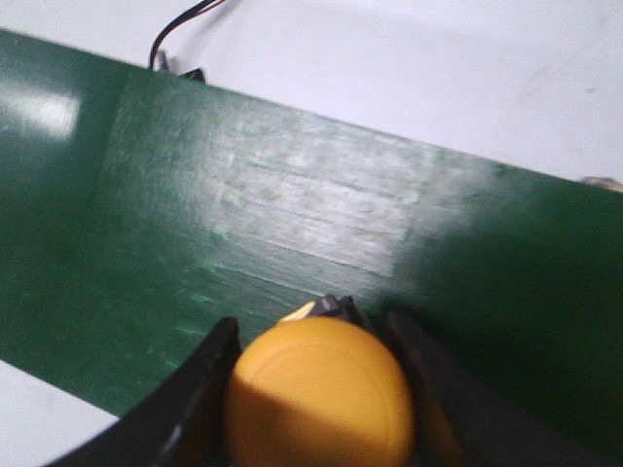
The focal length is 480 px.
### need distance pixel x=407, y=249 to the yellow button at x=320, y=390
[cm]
I'd say 10.2 centimetres.

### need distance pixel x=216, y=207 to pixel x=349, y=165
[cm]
I'd say 5.9 centimetres.

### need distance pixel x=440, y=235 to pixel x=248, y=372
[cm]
I'd say 10.9 centimetres.

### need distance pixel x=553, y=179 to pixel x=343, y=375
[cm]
I'd say 12.1 centimetres.

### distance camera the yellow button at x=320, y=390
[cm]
About 8.7 centimetres.

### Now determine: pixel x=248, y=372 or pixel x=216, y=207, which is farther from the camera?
Pixel x=216, y=207, it's more distant.

